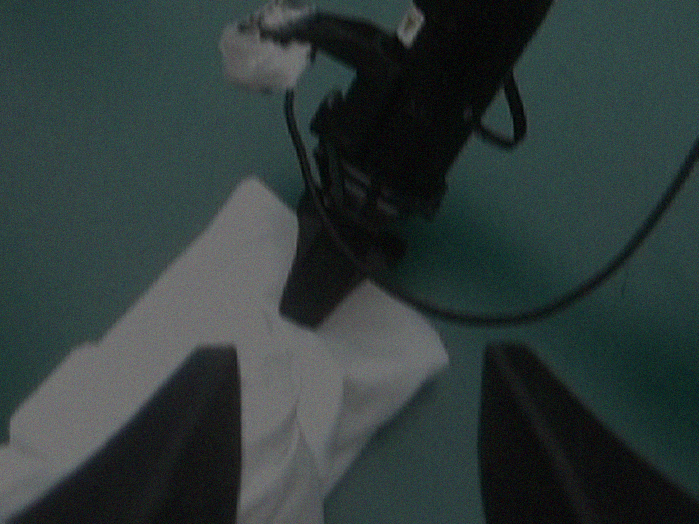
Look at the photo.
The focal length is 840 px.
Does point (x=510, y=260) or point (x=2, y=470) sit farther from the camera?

point (x=510, y=260)

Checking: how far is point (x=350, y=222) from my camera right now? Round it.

roughly 40 centimetres

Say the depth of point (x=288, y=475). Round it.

roughly 37 centimetres

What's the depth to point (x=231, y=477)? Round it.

roughly 11 centimetres

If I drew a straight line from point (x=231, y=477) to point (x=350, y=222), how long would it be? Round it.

roughly 30 centimetres

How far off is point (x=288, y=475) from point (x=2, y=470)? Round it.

roughly 12 centimetres

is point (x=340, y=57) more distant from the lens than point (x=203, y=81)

nope

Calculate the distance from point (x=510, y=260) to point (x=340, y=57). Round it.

roughly 18 centimetres

